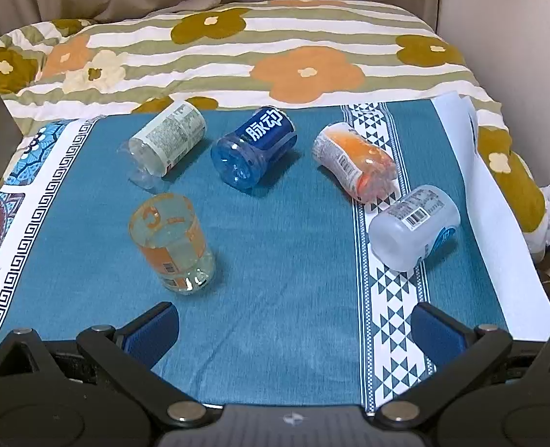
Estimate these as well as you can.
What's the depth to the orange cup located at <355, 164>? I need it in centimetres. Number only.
36.0
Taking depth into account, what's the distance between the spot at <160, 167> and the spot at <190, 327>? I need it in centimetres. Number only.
19.6
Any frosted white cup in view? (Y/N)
Y
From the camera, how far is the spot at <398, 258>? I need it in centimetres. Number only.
31.9
